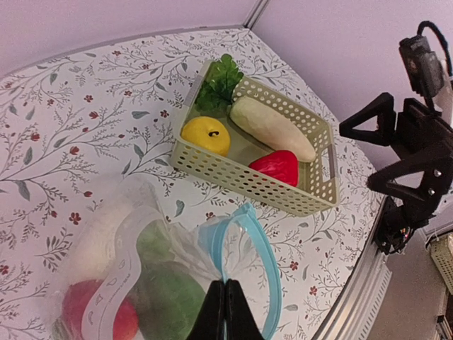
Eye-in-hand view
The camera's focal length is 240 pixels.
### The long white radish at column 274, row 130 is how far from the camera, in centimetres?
43.7 centimetres.

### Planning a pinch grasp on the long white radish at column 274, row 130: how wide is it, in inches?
2.5 inches.

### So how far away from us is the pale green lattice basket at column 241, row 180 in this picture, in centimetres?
36.1 centimetres.

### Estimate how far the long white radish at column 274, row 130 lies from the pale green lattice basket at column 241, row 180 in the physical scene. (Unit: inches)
5.2 inches.

